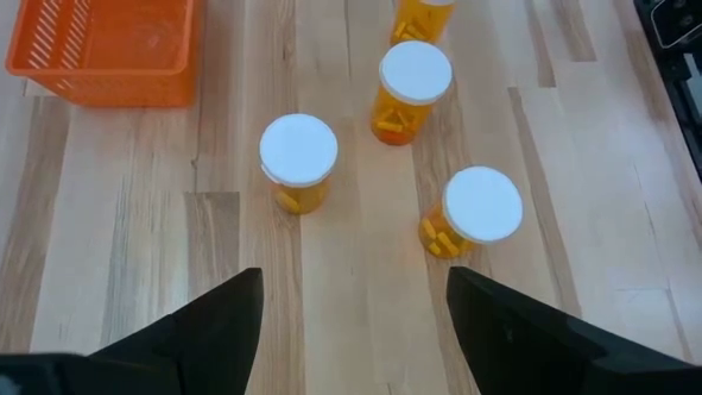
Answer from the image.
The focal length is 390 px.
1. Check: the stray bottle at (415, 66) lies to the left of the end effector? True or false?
False.
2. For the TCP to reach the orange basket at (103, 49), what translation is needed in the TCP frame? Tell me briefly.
I'd say 191 millimeters left, 78 millimeters up and 240 millimeters forward.
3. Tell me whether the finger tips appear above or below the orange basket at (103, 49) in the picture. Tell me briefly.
The finger tips appear below the orange basket at (103, 49) in the picture.
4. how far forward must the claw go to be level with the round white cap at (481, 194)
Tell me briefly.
Around 113 millimeters forward.
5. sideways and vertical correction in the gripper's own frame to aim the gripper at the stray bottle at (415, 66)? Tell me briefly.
The gripper should go 47 millimeters right and 63 millimeters up.
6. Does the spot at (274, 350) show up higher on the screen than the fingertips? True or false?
False.
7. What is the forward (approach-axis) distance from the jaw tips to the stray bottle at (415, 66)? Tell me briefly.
Approx. 166 millimeters.
